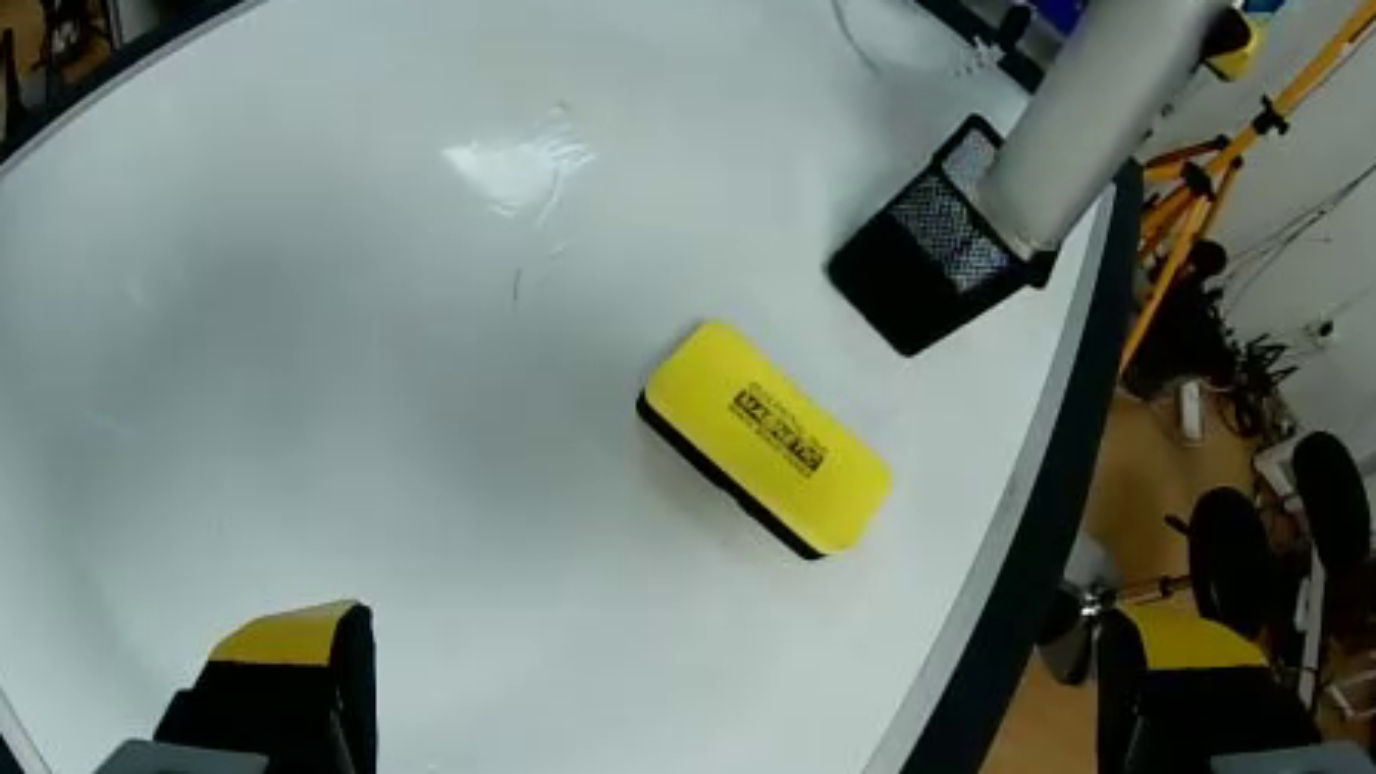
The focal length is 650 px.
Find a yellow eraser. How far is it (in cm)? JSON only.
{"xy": [732, 414], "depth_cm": 26.6}
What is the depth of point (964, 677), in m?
0.271
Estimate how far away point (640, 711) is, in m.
0.218
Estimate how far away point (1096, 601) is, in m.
1.227
